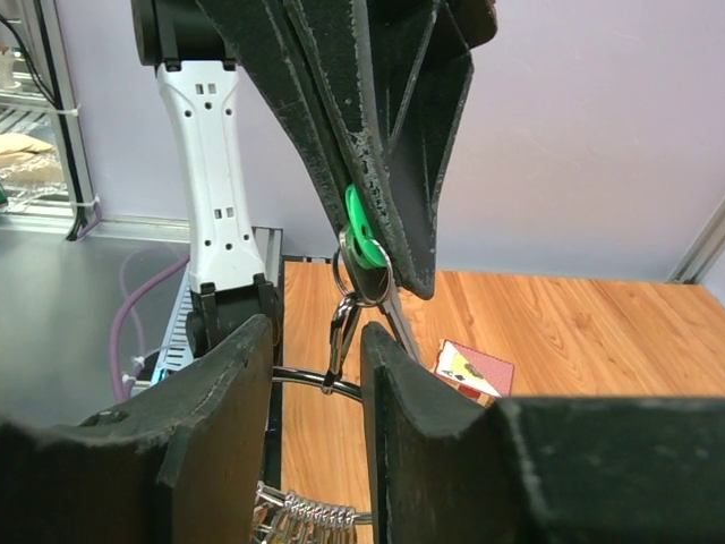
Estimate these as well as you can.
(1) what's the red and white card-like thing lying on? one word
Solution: table
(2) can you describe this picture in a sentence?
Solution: dark robot grippers are handling a green-topped key and a metal ring with clips above a wood-grain table, with a white robot arm section behind them.
(3) camera to the spot at 199,447 longer than camera to the green tag seen at 359,235? Answer in JSON.
Solution: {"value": false}
(4) What depth does the camera see the spot at 245,222 at? Give it in metres. Answer in JSON.
Solution: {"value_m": 0.429}
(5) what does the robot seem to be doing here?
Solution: handling keys on a ring
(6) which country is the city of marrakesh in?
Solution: morocco
